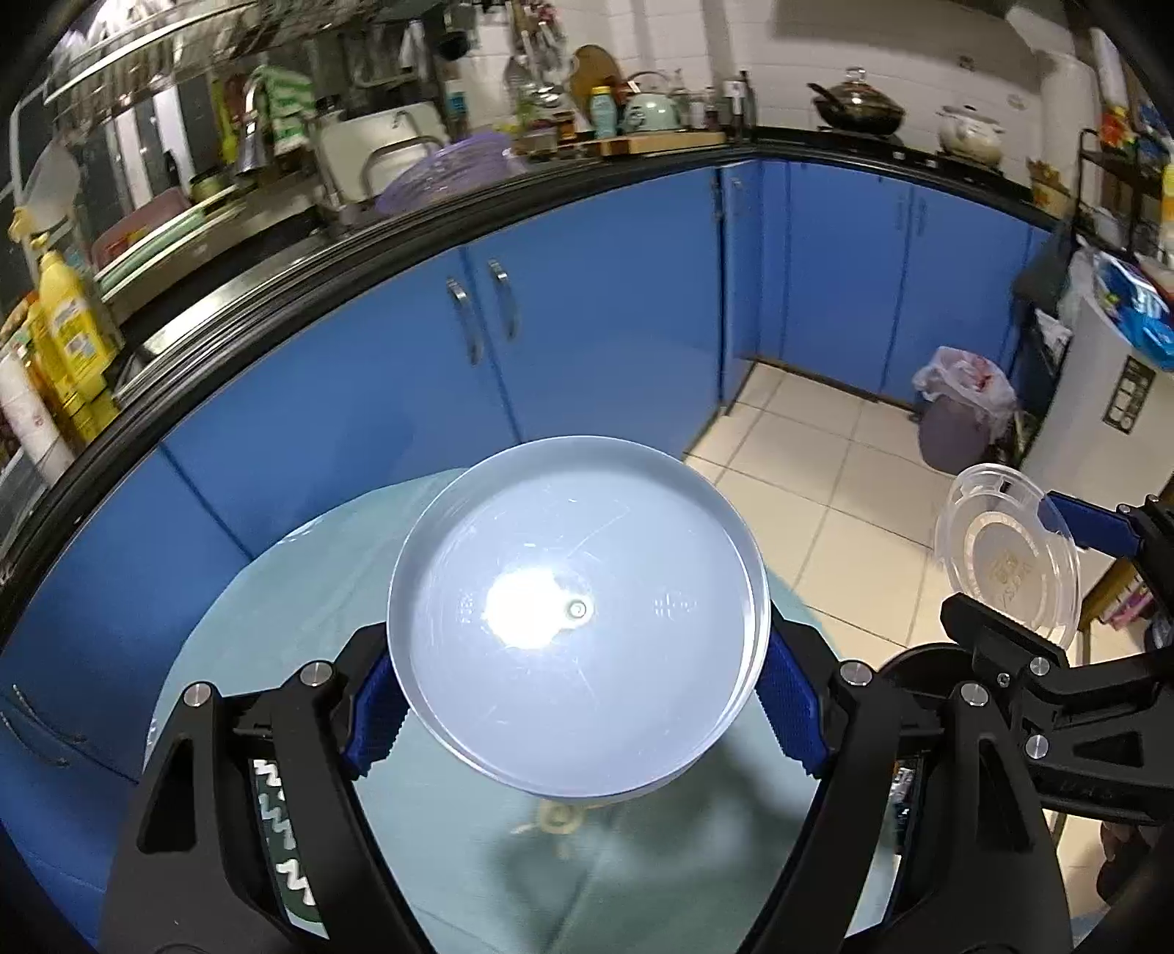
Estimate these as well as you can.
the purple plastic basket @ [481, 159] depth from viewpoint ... 57.0 centimetres
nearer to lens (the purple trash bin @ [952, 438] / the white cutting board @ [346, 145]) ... The white cutting board
